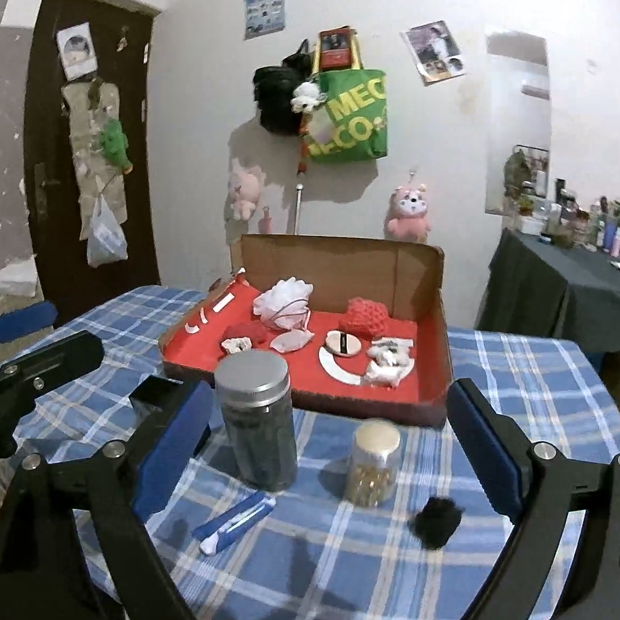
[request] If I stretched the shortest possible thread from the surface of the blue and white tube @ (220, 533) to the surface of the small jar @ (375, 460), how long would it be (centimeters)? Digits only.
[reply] 6.1
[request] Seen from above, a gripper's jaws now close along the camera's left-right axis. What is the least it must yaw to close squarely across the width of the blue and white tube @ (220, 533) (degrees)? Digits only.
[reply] 48
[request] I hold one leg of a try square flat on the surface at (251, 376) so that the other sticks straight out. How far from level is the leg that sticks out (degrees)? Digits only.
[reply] 87
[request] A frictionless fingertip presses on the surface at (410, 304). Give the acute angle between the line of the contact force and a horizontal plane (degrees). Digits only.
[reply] 2
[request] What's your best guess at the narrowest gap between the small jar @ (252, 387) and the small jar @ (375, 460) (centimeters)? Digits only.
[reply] 4.7
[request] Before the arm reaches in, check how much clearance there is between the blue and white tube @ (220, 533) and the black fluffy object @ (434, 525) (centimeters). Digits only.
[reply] 11.7
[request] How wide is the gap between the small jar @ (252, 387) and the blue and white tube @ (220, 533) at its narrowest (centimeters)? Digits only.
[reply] 0.9
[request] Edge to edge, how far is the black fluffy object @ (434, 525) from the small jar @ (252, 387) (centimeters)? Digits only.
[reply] 11.1
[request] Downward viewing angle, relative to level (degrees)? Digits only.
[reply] 26
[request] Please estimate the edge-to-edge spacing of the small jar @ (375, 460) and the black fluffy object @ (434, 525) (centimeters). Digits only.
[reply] 2.9
